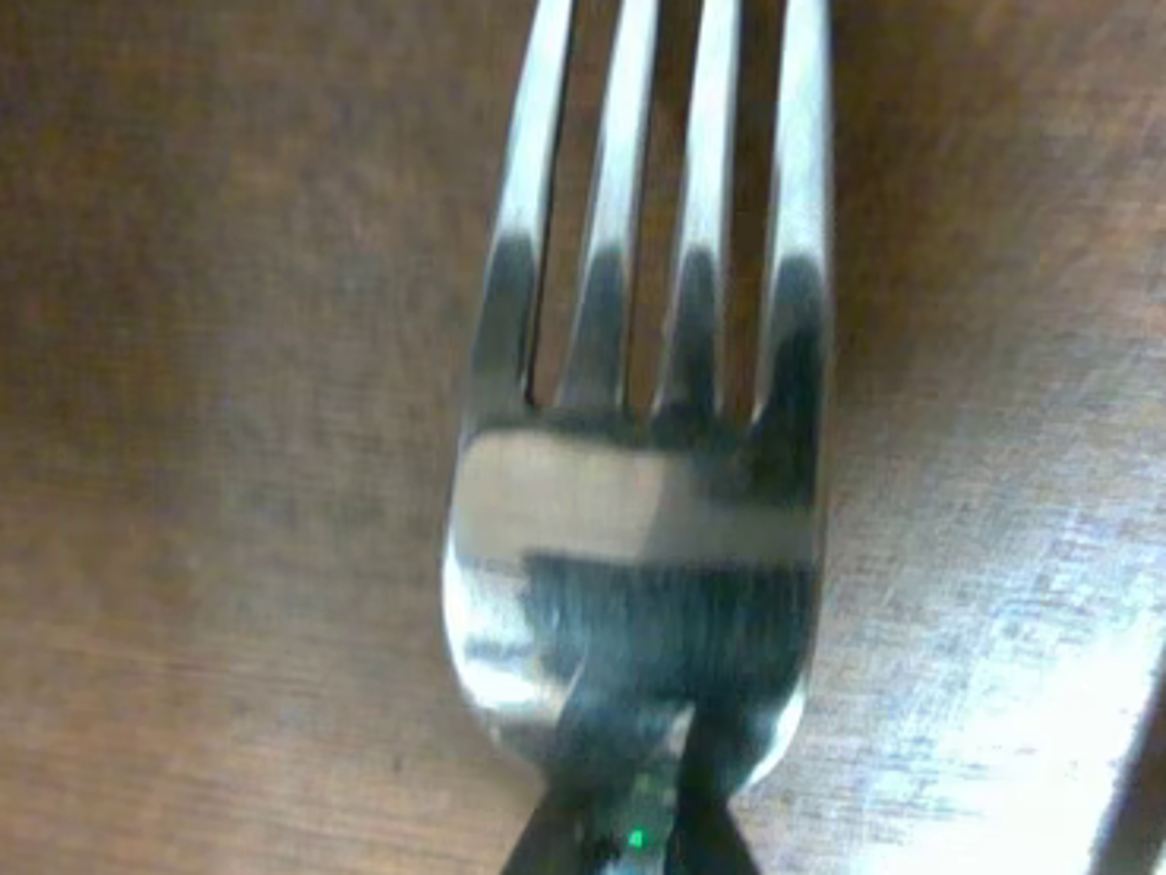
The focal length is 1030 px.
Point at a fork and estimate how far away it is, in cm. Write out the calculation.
Position in the image: (639, 519)
Opposite edges: (456, 467), (819, 480)
Span in pixels = √((819 − 456)² + (480 − 467)²) = 363 px
Physical span ≈ 2.7 cm
Depth = focal length × physical span ÷ span in pixels = 1030 × 2.7 ÷ 363 = 7.7 cm
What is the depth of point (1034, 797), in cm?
9.2
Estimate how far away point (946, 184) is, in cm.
7.7
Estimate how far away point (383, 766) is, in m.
0.103
